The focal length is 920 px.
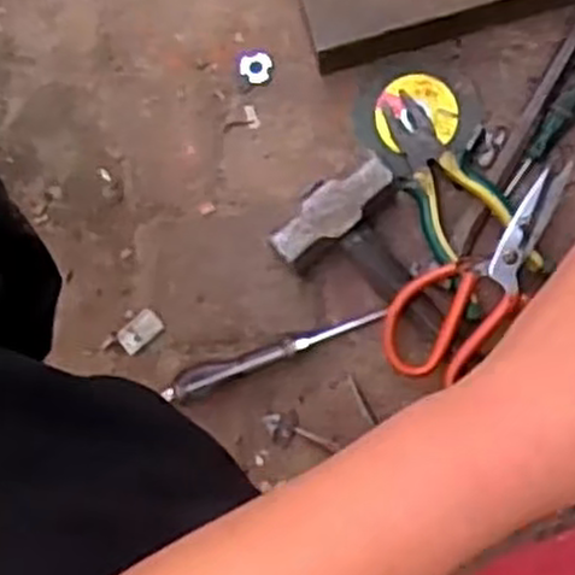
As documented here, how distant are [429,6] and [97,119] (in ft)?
0.936

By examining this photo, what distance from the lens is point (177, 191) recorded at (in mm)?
755

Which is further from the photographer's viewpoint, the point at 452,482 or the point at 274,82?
the point at 274,82

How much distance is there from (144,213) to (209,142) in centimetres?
7.8

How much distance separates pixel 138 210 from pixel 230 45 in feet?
0.508

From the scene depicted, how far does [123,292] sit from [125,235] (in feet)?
0.161

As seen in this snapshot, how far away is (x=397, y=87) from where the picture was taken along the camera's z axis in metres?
0.739

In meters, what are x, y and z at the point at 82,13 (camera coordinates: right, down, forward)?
(-0.166, -0.223, 0.764)

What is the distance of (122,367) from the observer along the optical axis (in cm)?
75.4

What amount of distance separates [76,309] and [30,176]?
115 millimetres

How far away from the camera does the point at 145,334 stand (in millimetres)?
743

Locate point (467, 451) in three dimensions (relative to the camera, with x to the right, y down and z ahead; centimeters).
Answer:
(5.1, 4.6, 25.5)

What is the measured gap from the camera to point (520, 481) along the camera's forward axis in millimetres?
250

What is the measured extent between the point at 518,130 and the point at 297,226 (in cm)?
19.5

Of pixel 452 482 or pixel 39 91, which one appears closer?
pixel 452 482

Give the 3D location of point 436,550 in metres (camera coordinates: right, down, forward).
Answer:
(0.042, 0.074, 0.256)

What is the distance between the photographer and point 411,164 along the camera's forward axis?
72.4cm

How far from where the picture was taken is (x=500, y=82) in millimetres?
735

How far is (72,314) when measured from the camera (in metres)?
0.751

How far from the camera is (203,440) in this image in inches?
18.00

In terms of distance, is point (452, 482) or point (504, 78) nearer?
point (452, 482)
